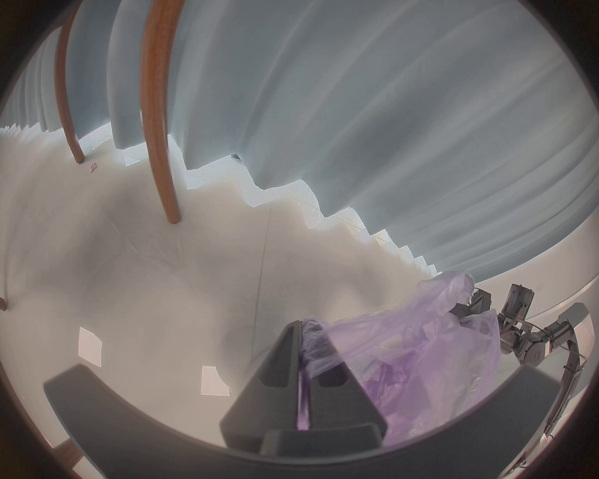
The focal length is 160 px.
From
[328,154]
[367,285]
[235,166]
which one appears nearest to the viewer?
[328,154]

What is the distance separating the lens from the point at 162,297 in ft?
0.70

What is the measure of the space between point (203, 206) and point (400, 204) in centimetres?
52.6

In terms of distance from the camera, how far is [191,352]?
204 mm

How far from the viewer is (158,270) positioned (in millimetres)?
227

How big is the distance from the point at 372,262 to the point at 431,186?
322 millimetres

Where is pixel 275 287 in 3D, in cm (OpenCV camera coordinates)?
(-5.1, 10.2, 33.7)

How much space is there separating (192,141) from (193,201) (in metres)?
0.13

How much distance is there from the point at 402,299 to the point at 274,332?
0.56 metres

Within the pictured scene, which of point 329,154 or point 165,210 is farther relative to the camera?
point 329,154

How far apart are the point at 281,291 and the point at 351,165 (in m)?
0.31

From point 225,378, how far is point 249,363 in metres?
0.05

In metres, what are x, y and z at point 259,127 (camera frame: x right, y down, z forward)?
(-0.084, -0.233, 0.288)

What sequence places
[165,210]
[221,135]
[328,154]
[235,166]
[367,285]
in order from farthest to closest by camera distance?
[367,285] > [235,166] > [328,154] > [221,135] > [165,210]

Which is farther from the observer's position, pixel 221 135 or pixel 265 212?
pixel 265 212

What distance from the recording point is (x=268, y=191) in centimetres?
43.5

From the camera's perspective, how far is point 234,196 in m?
0.37

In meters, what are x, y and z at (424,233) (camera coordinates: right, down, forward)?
(0.483, -0.023, 0.527)

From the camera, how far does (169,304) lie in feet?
0.71

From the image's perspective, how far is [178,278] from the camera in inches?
9.56

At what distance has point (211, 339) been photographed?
23.1 cm

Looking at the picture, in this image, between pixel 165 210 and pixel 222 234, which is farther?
pixel 222 234

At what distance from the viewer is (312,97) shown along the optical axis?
19.7cm
